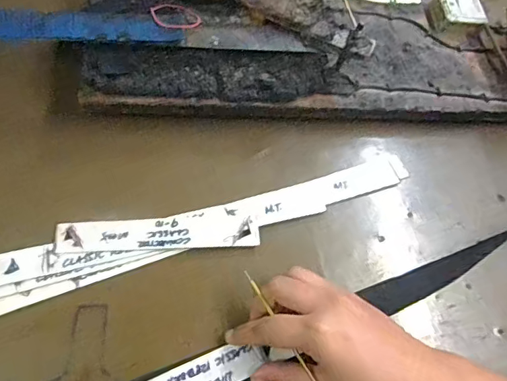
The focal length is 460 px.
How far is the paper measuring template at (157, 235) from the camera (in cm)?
37.9
